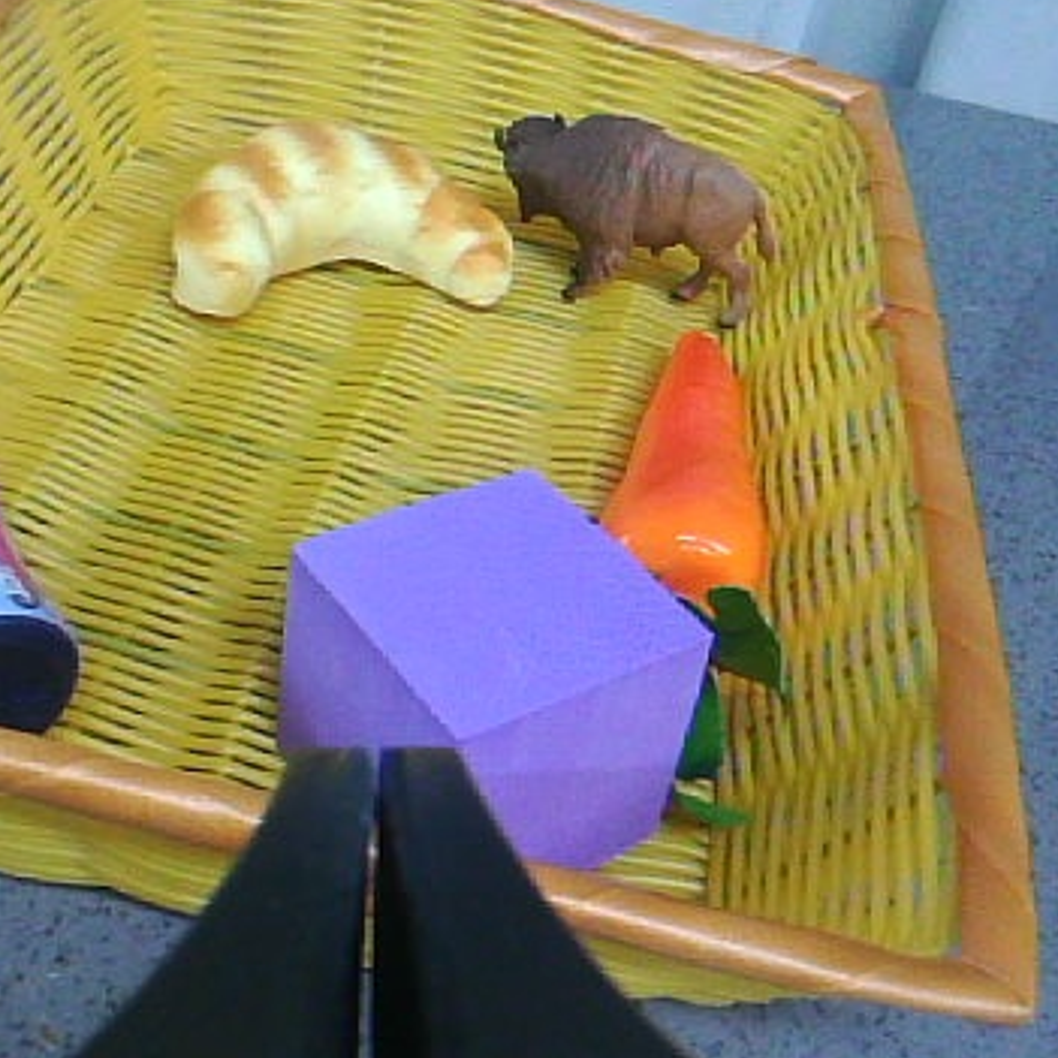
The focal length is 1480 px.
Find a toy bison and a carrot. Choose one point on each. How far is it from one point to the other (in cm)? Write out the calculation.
Toy bison: pixel (628, 185), depth ≈ 46.2 cm
Carrot: pixel (688, 513), depth ≈ 34.8 cm
Difference in the image plane ≈ 10.1 cm
Depth difference = 46.2 - 34.8 = 11.4 cm
Straight-line distance = √(difference in the image plane² + depth difference²) = √(10.1² + 11.4²) = 15.2 cm
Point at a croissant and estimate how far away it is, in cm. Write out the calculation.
Location: (318, 191)
Edge pixels: (176, 221), (486, 210)
Span in pixels = √((486 - 176)² + (221 - 210)²) = 310 px
Physical span ≈ 10.2 cm
Depth = focal length · physical span / span in pixels = 1480 · 10.2 / 310 = 48.7 cm
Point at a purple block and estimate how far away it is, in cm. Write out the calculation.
Location: (480, 619)
Edge pixels: (294, 559), (682, 732)
Span in pixels = √((682 - 294)² + (732 - 559)²) = 425 px
Physical span ≈ 8.4 cm
Depth = focal length · physical span / span in pixels = 1480 · 8.4 / 425 = 29.3 cm
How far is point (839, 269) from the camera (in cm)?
45.1
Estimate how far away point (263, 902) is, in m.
0.09
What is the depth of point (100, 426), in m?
0.40
